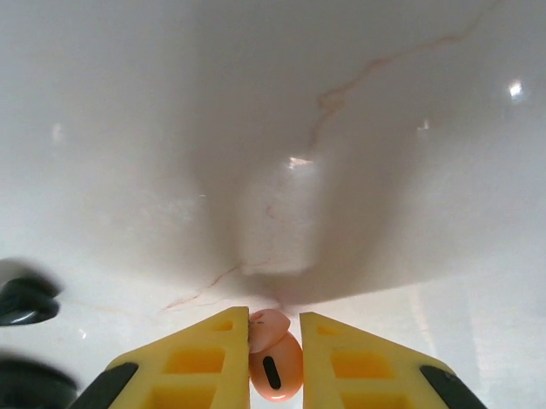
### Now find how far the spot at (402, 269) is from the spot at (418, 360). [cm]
Straight line: 2.6 cm.

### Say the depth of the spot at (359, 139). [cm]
The depth is 6.3 cm.

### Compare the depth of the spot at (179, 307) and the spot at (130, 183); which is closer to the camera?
The spot at (130, 183), it seems.

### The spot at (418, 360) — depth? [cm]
6.4 cm or so.

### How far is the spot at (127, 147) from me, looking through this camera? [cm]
That's 6.9 cm.

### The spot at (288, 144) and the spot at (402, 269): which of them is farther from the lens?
The spot at (402, 269), by depth.

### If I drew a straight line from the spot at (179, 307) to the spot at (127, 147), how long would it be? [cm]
About 5.8 cm apart.

